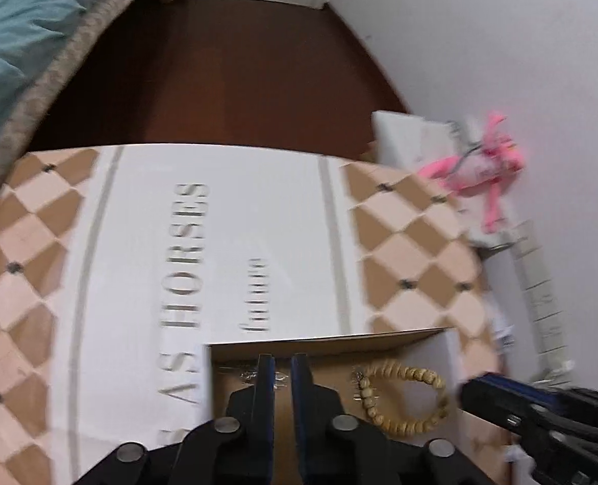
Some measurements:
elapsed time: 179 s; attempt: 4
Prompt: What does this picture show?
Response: It shows a black gripper above an open box with a beaded bracelet inside, on a diamond-patterned table covering.

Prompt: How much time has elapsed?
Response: 179 s

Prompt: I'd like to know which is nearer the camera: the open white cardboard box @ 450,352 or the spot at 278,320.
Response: The open white cardboard box @ 450,352

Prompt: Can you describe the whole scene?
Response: A black gripper reaches over an open box holding a beaded bracelet, on a surface covered with a white, brown and peach diamond-patterned cloth printed with words such as "HORSES" and "future". A pink object rests on something white near the wall at the right. Behind are a dark reddish-brown floor and some teal fabric at the upper left.

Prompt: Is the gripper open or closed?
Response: Nearly closed, with a narrow gap

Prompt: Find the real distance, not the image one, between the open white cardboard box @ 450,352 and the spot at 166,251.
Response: About 244 mm

